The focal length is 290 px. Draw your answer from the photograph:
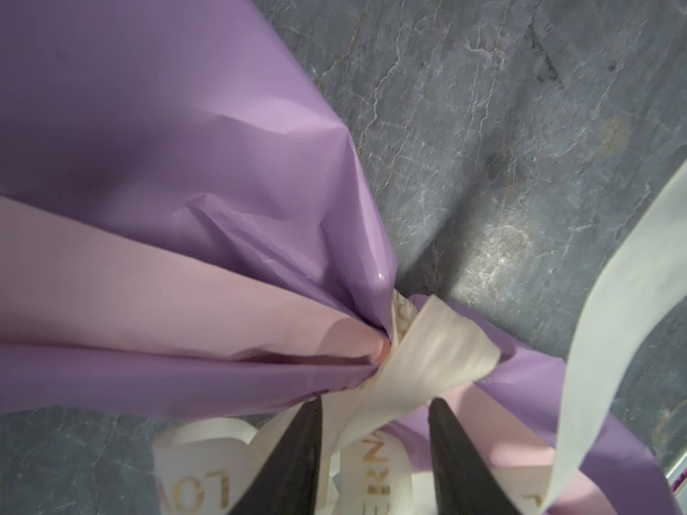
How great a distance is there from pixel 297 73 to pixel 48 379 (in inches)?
4.19

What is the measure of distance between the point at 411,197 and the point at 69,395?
146 mm

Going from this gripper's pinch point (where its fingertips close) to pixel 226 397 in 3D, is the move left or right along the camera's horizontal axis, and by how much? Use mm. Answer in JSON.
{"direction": "left", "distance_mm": 47}

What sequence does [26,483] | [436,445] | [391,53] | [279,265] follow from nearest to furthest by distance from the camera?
1. [436,445]
2. [279,265]
3. [391,53]
4. [26,483]

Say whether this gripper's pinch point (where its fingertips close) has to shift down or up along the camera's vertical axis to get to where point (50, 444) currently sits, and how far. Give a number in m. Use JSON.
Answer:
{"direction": "down", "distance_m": 0.039}

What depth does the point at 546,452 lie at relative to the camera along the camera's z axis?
0.334 ft

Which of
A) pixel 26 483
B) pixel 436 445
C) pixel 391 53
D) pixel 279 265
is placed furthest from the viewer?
pixel 26 483

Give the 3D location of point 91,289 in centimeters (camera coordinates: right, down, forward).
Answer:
(-6.9, 0.8, 8.7)

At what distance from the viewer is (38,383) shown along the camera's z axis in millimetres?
90

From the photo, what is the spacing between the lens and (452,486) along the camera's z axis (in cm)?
6.7

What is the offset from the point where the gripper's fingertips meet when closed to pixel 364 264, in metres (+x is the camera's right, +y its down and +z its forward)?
(0.000, -0.047, 0.006)

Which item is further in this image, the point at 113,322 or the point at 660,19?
the point at 660,19

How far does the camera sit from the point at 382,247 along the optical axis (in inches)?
3.90

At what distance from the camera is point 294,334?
0.326 ft

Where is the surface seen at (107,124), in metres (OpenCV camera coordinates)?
(-0.052, -0.028, 0.069)

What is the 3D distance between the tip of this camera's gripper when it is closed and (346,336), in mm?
26

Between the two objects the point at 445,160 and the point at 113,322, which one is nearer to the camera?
the point at 113,322

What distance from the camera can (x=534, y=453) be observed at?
10.2cm

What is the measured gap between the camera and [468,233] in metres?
0.154

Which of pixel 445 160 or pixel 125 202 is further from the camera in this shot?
pixel 445 160

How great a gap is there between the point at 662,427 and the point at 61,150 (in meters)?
0.329

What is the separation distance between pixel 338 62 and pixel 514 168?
4.12 inches

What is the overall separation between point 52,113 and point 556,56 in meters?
0.201

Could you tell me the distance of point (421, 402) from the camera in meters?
0.084

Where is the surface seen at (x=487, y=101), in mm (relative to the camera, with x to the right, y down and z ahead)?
(75, -76, 144)

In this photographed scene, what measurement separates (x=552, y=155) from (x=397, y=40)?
10.1cm

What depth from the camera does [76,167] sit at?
0.073 metres
